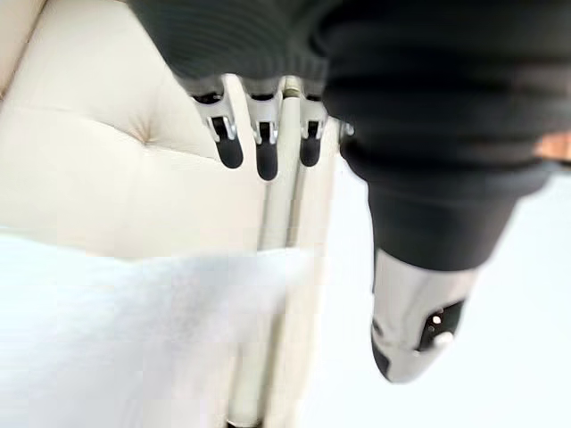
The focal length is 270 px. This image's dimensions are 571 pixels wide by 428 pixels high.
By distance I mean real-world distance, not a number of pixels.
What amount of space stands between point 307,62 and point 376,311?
0.102 metres

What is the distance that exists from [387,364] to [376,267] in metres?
0.073

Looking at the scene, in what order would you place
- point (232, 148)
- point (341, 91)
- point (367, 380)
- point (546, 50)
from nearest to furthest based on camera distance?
point (546, 50) → point (341, 91) → point (232, 148) → point (367, 380)

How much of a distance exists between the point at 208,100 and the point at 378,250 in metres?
0.103

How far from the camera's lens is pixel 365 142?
6.0 cm

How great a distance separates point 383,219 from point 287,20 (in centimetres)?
5.1

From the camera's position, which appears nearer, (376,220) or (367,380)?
(376,220)

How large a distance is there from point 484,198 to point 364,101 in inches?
1.21

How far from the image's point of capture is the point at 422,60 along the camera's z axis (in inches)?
1.74

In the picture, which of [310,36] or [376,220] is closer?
[310,36]

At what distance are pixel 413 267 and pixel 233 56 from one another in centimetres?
7.3

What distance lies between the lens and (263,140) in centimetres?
17.0

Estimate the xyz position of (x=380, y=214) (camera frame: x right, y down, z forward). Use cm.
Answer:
(2.4, -0.2, 7.2)

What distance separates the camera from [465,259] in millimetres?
66

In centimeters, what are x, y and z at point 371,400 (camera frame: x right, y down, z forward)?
(15.6, 35.5, 52.7)

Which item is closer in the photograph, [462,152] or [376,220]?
[462,152]

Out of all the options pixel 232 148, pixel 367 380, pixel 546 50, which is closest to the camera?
pixel 546 50

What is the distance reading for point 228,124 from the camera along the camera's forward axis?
0.147 meters

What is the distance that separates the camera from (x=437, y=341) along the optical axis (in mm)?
116

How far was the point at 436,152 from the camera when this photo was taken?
0.051m

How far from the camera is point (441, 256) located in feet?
0.220

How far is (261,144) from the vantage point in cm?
17.1

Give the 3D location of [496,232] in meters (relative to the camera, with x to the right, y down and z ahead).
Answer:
(0.047, 0.003, 0.061)
